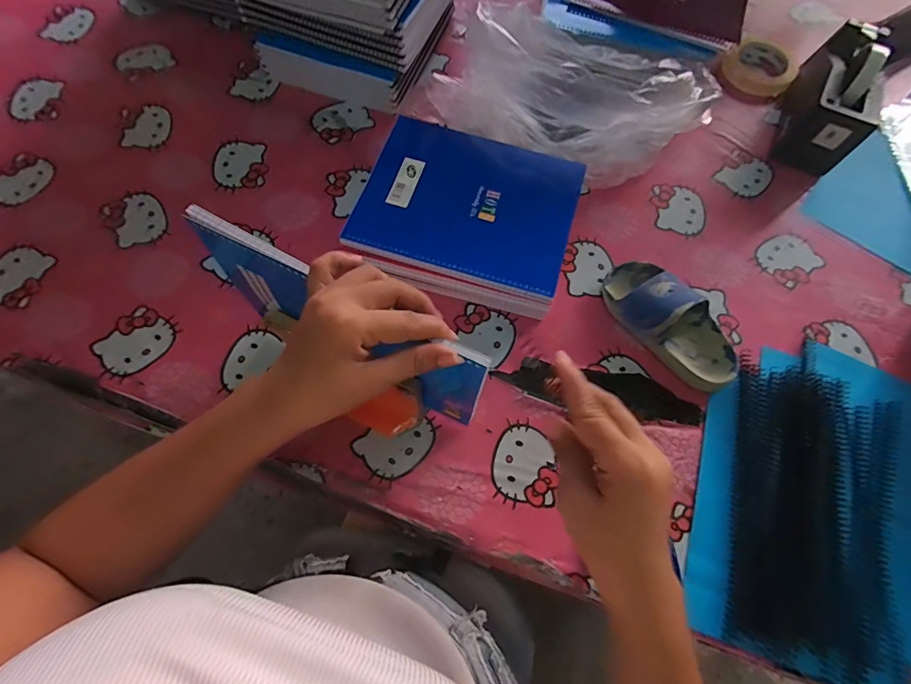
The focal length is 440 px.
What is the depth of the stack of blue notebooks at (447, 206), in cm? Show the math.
Edges: (363, 189), (567, 245)
Real span: about 26.1 cm
Apparent span = sqrt((567 - 363)^2 + (245 - 189)^2) = 212 px
Depth = focal length * real span / apparent span = 440 * 26.1 / 212 = 54.2 cm
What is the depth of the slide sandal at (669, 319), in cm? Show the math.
Edges: (612, 268), (735, 377)
Real span: about 18.8 cm
Apparent span = sqrt((735 - 612)^2 + (377 - 268)^2) = 164 px
Depth = focal length * real span / apparent span = 440 * 18.8 / 164 = 50.4 cm
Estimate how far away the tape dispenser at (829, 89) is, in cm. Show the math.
Edges: (850, 20), (818, 176)
Real span: about 22.0 cm
Apparent span = sqrt((850 - 818)^2 + (176 - 20)^2) = 159 px
Depth = focal length * real span / apparent span = 440 * 22.0 / 159 = 60.9 cm
